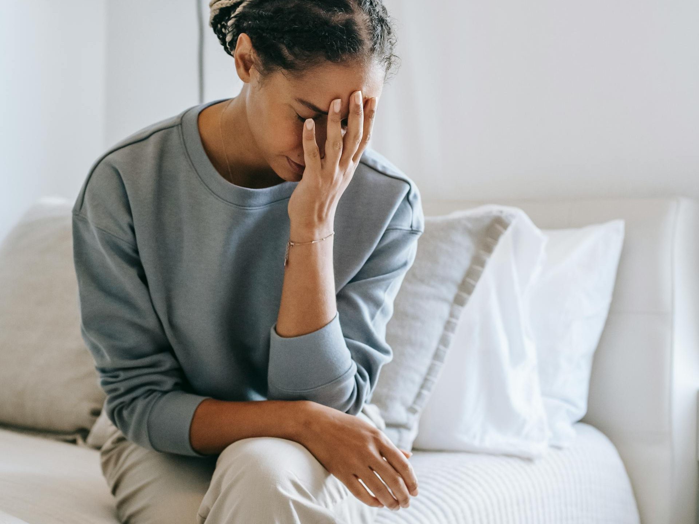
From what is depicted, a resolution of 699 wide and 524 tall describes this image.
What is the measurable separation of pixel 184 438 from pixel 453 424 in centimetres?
57

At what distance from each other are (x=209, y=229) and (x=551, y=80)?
1.02 m

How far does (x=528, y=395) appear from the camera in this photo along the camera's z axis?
1330 millimetres

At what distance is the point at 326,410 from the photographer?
35.1 inches

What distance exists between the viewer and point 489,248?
1333mm

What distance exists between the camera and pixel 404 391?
4.15ft

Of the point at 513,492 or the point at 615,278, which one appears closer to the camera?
the point at 513,492

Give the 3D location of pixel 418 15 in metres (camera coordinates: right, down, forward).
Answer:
(0.18, -0.66, 1.85)

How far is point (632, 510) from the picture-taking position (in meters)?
1.38

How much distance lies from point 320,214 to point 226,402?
289 mm

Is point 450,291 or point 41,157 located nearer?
point 450,291

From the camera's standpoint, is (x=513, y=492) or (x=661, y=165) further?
(x=661, y=165)

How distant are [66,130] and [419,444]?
1785 millimetres

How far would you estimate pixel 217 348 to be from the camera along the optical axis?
1.01 meters

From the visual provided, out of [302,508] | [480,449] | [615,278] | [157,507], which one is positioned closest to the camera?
[302,508]

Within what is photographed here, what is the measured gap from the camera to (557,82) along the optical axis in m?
1.65

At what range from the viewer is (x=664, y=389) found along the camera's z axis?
1.39 m

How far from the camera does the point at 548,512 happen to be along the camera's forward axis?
46.8 inches

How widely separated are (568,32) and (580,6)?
6 centimetres

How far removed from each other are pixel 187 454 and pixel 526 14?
4.28 feet

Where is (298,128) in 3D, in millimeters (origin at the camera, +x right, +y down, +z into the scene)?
(-68, -176, 912)

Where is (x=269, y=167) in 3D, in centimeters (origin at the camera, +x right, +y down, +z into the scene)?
(-13, -15, 109)

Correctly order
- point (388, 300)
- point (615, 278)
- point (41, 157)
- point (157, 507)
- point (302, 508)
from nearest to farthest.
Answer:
1. point (302, 508)
2. point (157, 507)
3. point (388, 300)
4. point (615, 278)
5. point (41, 157)
